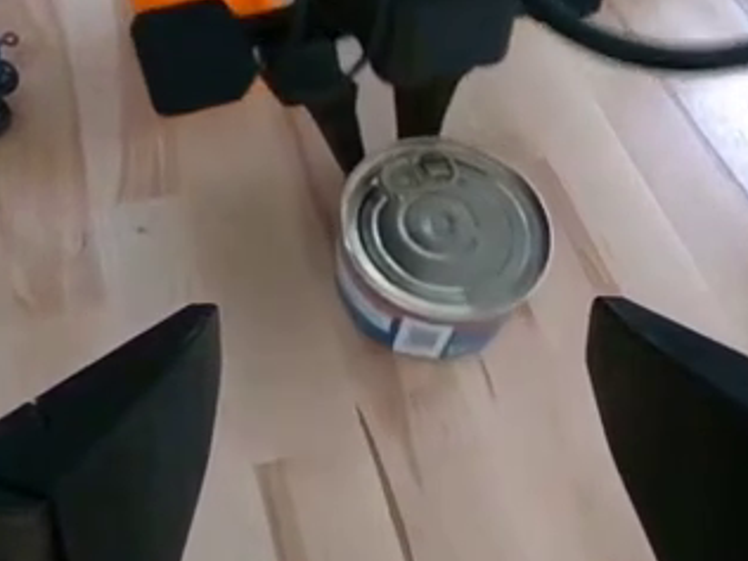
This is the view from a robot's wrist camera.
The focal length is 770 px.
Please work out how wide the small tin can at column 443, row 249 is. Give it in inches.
3.0 inches

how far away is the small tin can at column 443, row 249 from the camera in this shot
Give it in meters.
0.281 meters

